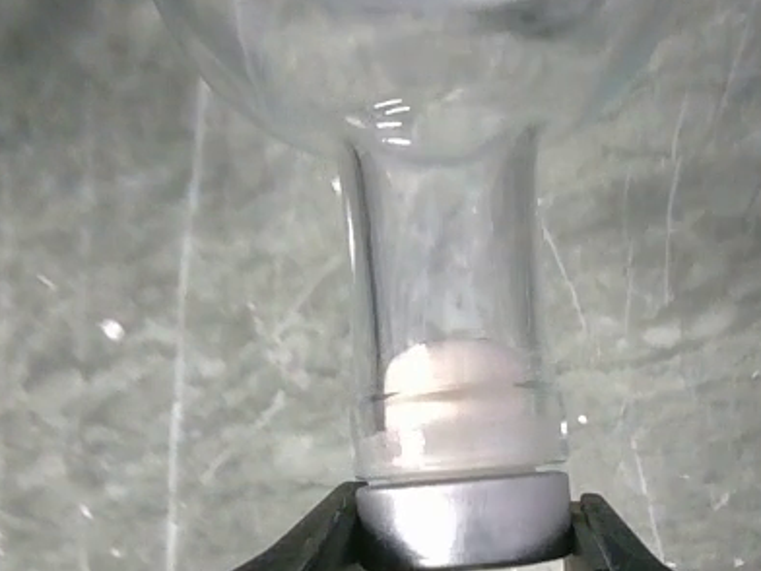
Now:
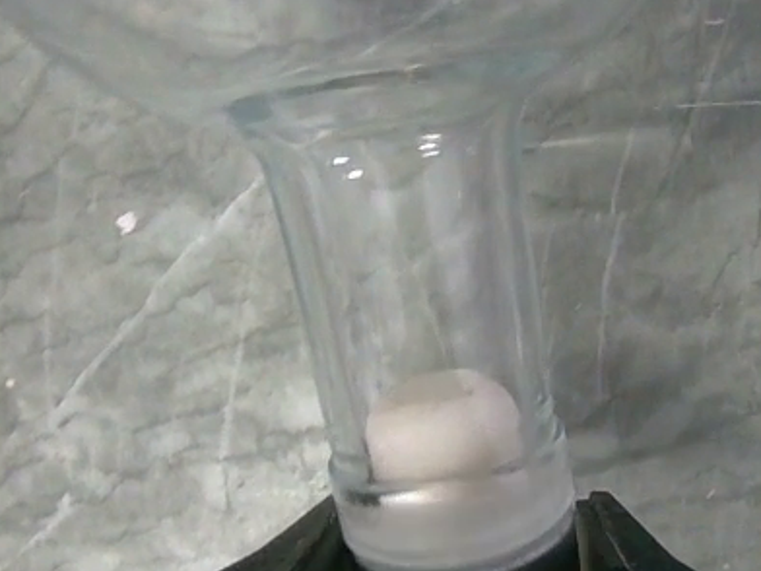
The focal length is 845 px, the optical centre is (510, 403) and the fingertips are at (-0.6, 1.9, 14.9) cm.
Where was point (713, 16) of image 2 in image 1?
[739, 14]
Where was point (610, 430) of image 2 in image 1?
[674, 324]
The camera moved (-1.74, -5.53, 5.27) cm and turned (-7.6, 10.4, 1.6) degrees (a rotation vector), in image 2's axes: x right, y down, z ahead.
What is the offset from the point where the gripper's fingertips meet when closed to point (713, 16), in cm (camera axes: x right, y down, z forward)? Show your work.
In image 1: (739, 14)
Lens distortion: small
Corrected for the turn = (739, 14) rotated by (7.6, -10.4, -1.6) degrees = (578, -121)
Shift in y = -121 - 16 = -137 px
Pixels from centre = -121 - 403 = -524 px
Depth = (focal length · move down - pixels from centre · move ahead) / shift = (845 · (-5.53) - (-524) · 5.27) / (-137) = (-4672.85 - (-2761.48)) / (-137) = -1911.37 / (-137) = 14.0 cm
Right of the camera = (x - centre x) · depth / focal length = (713 - 510) · 14.0 / 845 = 3.4 cm
Down from the camera = (y - centre y) · depth / focal length = (16 - 403) · 14.0 / 845 = -6.4 cm
From the fingertips = (right, down, depth) - fingertips = (3.4, -6.4, 14.0) - (-0.6, 1.9, 14.9) = (4.0, -8.3, -0.9) cm
Is that point where the fingertips would close? no
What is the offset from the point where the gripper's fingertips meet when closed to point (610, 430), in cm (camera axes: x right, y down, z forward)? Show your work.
In image 1: (674, 324)
Lens distortion: small
Corrected for the turn = (674, 324) rotated by (7.6, -10.4, -1.6) degrees = (516, 209)
Shift in y = 209 - 430 = -221 px
Pixels from centre = 209 - 403 = -194 px
Depth = (focal length · move down - pixels from centre · move ahead) / shift = (845 · (-5.53) - (-194) · 5.27) / (-221) = (-4672.85 - (-1022.38)) / (-221) = -3650.47 / (-221) = 16.5 cm
Right of the camera = (x - centre x) · depth / focal length = (610 - 510) · 16.5 / 845 = 2.0 cm
Down from the camera = (y - centre y) · depth / focal length = (430 - 403) · 16.5 / 845 = 0.5 cm
From the fingertips = (right, down, depth) - fingertips = (2.0, 0.5, 16.5) - (-0.6, 1.9, 14.9) = (2.6, -1.4, 1.6) cm
Is that point where the fingertips would close? no
